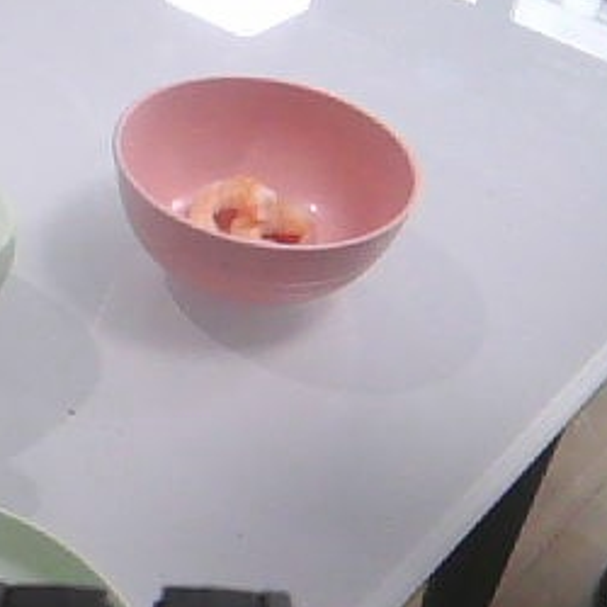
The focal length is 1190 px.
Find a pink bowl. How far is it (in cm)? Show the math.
Location: (319, 151)
Edge pixels: (120, 190), (416, 190)
Apparent size = 416 - 120 = 296 px
Actual size ≈ 13.3 cm
Distance = focal length * actual size / apparent size = 1190 * 13.3 / 296 = 53.5 cm
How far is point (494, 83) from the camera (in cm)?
71.4
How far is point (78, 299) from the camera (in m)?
0.531
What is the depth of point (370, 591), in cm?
43.3
